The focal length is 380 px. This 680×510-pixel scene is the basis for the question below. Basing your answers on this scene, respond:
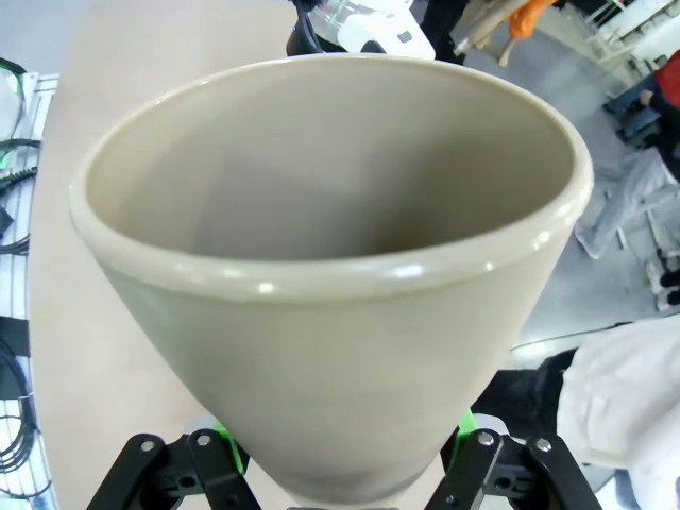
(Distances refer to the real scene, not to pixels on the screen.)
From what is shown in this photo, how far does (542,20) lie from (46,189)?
4434 mm

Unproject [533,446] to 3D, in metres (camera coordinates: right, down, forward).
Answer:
(0.050, 0.047, 0.086)

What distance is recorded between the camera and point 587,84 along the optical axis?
118.45 inches

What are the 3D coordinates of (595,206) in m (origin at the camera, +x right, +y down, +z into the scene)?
(1.869, -0.461, 2.402)

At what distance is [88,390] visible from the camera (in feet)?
1.240

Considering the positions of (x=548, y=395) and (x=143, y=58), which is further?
(x=548, y=395)

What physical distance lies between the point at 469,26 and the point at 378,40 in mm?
1955

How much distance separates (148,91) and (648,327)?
0.998m

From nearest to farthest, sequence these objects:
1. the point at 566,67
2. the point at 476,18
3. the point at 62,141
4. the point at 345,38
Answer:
the point at 345,38 < the point at 62,141 < the point at 476,18 < the point at 566,67

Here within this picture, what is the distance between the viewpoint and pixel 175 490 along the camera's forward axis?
85mm

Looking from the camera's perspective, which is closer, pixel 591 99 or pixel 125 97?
pixel 125 97

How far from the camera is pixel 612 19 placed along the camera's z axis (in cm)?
344.6

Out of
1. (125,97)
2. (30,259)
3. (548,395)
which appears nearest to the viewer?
(30,259)

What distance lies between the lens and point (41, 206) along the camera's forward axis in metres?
0.403

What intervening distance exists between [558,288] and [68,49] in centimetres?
236.5

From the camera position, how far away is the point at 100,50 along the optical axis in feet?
1.585

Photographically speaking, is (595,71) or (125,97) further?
(595,71)

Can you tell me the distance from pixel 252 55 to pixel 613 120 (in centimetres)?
399.1

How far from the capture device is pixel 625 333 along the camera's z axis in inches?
25.09

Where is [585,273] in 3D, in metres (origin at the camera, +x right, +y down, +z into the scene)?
(1.570, 0.029, 2.150)

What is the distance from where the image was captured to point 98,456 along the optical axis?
36.0 cm

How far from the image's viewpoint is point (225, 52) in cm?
56.8

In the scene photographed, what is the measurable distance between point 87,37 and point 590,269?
2.716 metres
